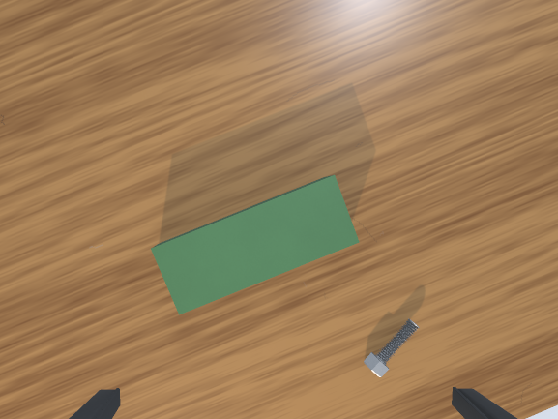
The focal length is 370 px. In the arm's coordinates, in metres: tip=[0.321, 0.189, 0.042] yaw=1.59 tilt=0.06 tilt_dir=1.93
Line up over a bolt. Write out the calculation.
Bolt: at (389, 348)
Where the gripper would land: (260, 306)
Error right in the image ≈ 0.075 m
Error up in the image ≈ -0.024 m
Image right, in the arm's axes = (cos(yaw), sin(yaw)) = (cos(1.59), sin(1.59)) = (-0.019, 1.000)
Image up, in the arm's axes = (-sin(yaw), cos(yaw)) = (-1.000, -0.019)
Move = error right × image right + error up × image up = 0.075 × (-0.019, 1.000) + (-0.024) × (-1.000, -0.019) = (0.023, 0.075) m
Goal = tip + move = (0.321, 0.189) + (0.023, 0.075) = (0.344, 0.264) m
Distance to move = √(0.023² + 0.075²) = 0.078 m
Lined up to begin with (within 0.02 m)? 0.078 ≥ 0.02, so no
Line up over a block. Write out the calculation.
Block: at (255, 244)
Where the gripper would land: (260, 306)
Error right in the image ≈ -0.003 m
Error up in the image ≈ 0.039 m
Image right, in the arm's axes = (cos(yaw), sin(yaw)) = (cos(1.59), sin(1.59)) = (-0.019, 1.000)
Image up, in the arm's axes = (-sin(yaw), cos(yaw)) = (-1.000, -0.019)
Move = error right × image right + error up × image up = -0.003 × (-0.019, 1.000) + 0.039 × (-1.000, -0.019) = (-0.039, -0.004) m
Goal = tip + move = (0.321, 0.189) + (-0.039, -0.004) = (0.282, 0.185) m
Distance to move = √((-0.039)² + (-0.004)²) = 0.039 m
Lined up to begin with (within 0.02 m)? 0.039 ≥ 0.02, so no
